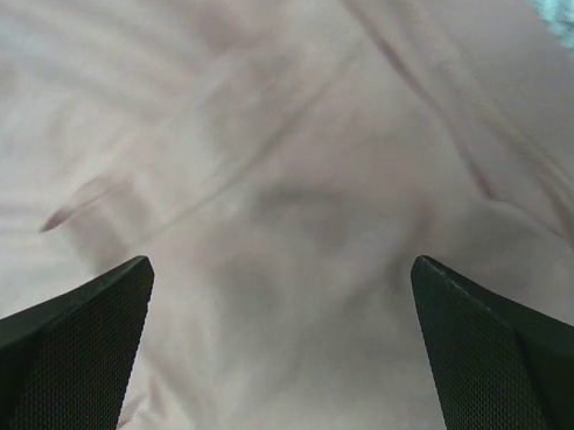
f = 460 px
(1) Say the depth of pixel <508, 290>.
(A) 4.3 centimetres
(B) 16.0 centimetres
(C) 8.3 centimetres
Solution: (B)
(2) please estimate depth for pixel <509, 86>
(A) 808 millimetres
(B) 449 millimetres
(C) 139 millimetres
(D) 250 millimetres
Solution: (C)
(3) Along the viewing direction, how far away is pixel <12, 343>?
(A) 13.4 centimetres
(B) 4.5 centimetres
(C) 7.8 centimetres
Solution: (C)
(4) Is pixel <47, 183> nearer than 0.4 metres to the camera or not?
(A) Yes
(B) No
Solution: (A)
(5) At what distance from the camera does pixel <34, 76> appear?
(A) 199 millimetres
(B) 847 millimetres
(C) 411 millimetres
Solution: (A)
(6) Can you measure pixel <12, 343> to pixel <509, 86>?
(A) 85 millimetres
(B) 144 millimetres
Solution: (B)
